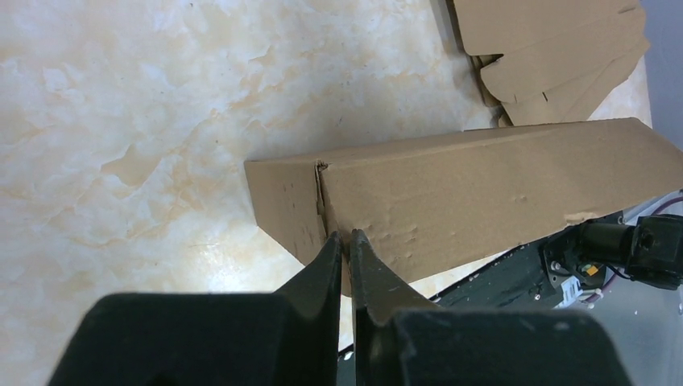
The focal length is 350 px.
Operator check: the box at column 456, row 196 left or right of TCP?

Right

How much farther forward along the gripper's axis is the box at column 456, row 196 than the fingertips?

30mm

